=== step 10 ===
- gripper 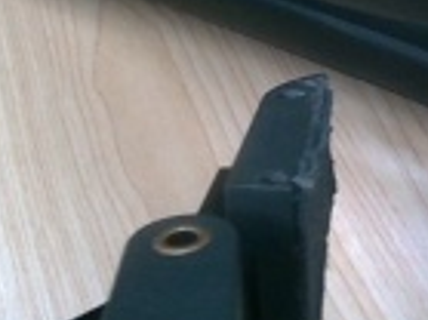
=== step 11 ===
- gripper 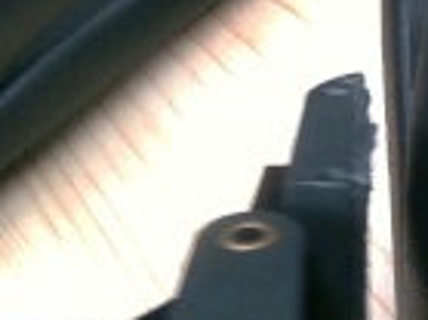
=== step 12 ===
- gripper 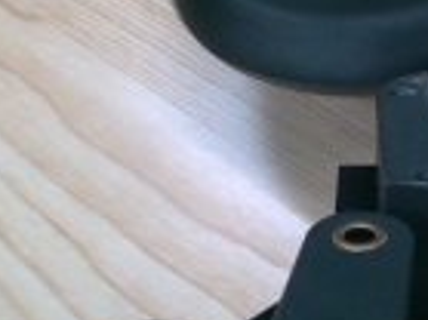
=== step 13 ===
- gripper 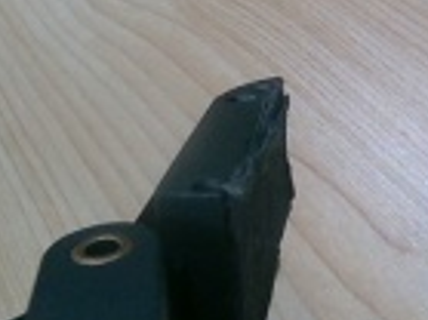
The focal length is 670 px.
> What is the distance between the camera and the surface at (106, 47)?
The depth is 260 mm.
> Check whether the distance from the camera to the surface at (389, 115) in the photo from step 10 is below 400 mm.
yes
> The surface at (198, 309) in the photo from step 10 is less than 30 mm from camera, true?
no
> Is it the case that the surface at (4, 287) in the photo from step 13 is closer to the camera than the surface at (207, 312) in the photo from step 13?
no
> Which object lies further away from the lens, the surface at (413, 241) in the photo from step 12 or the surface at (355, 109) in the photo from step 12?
Probably the surface at (355, 109) in the photo from step 12.
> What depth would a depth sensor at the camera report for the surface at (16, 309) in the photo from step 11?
The surface at (16, 309) in the photo from step 11 sits about 169 mm away.
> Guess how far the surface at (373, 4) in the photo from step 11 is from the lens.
It's roughly 159 mm from the lens.
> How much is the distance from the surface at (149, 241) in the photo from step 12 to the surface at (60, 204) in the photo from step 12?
My estimate is 26 mm.
